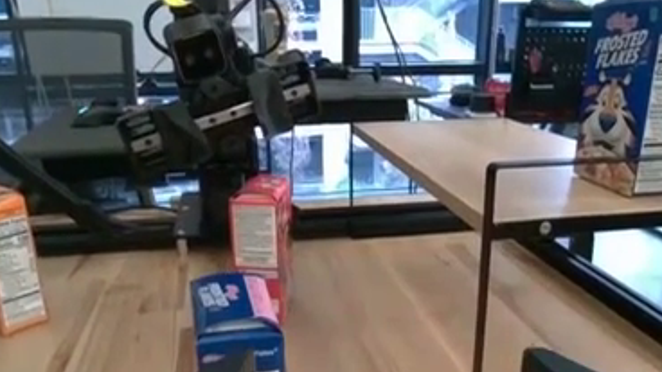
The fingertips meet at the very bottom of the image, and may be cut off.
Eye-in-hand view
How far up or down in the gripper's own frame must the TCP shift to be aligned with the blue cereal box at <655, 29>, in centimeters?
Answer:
up by 6.9 cm
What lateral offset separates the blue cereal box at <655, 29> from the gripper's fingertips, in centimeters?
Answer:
right by 17.8 cm
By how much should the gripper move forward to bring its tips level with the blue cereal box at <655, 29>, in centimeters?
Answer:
28.2 cm
